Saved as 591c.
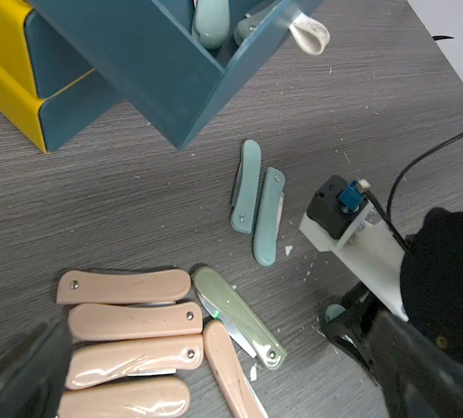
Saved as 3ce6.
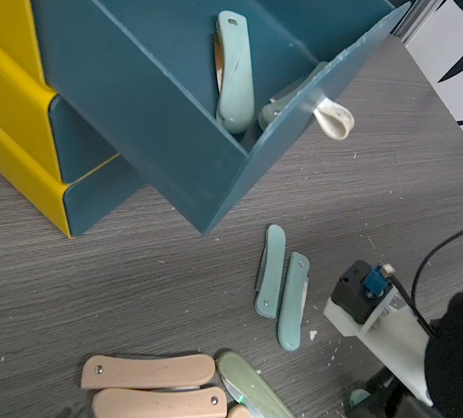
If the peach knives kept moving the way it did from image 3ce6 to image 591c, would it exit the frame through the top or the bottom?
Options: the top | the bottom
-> the top
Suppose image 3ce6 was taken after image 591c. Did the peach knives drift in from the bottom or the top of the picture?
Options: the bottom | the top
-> the top
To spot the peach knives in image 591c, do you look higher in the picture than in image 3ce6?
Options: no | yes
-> yes
